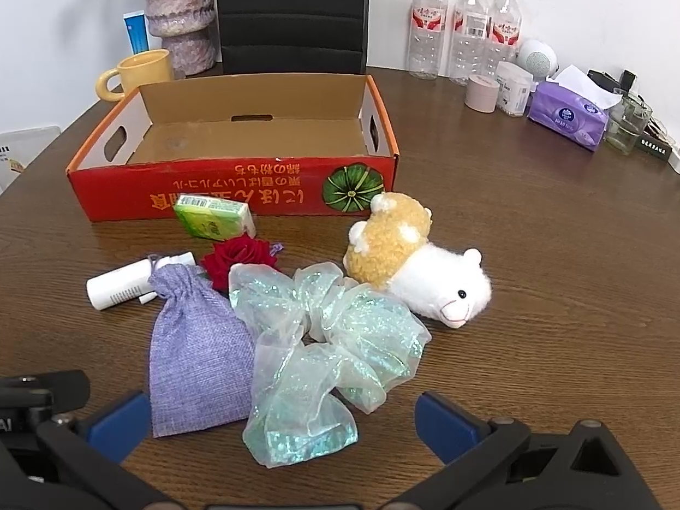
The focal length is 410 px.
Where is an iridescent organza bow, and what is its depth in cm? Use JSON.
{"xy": [322, 351], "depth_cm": 25.2}
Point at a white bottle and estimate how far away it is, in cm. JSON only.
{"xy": [120, 286], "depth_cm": 32.4}
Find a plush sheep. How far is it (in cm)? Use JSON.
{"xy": [421, 262], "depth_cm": 29.1}
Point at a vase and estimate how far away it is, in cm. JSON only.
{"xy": [178, 13], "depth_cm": 58.5}
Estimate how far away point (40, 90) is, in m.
0.881
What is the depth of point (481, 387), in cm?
27.7
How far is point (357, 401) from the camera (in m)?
0.249
